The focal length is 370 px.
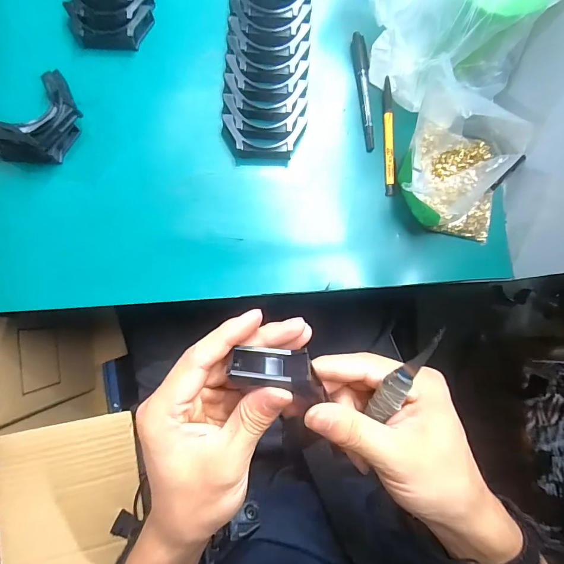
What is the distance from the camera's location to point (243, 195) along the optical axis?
41.0 cm

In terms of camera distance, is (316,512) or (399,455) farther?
(316,512)

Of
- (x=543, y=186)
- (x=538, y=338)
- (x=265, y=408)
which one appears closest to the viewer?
(x=265, y=408)

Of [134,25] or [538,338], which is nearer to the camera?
[134,25]

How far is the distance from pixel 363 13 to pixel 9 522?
72.2cm

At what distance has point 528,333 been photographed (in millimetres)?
931

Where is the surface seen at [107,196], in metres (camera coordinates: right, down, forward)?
(-0.193, -0.095, 0.406)

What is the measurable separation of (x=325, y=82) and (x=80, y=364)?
21.93 inches

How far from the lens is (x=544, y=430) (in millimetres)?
916

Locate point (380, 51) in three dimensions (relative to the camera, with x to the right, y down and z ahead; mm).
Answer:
(114, -266, 423)

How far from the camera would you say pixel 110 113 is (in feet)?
1.347

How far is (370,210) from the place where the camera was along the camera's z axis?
0.417 m

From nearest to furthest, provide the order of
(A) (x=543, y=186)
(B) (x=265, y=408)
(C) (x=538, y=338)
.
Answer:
(B) (x=265, y=408), (A) (x=543, y=186), (C) (x=538, y=338)

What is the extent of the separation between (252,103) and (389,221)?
20.1 centimetres

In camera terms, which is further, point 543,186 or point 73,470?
point 73,470

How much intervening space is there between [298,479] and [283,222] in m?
0.301

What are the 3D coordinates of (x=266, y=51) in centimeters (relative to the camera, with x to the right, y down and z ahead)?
(-1.7, -25.5, 40.6)

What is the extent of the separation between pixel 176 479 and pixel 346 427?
9.6 centimetres

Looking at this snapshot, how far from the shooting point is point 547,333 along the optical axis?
0.935 metres

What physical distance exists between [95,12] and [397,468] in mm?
526

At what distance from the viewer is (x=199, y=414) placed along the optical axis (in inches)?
8.43

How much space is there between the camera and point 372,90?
0.425m

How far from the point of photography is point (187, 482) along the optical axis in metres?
0.197
